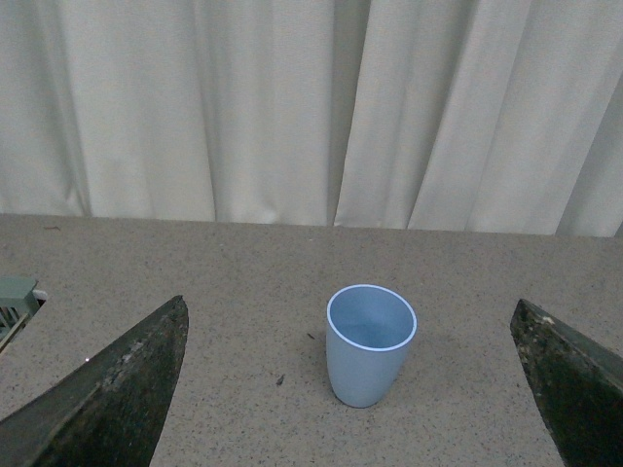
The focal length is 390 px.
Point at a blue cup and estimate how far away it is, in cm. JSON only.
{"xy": [371, 320], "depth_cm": 39.6}
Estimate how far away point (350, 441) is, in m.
0.355
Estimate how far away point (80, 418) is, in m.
0.061
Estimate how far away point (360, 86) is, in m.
0.528
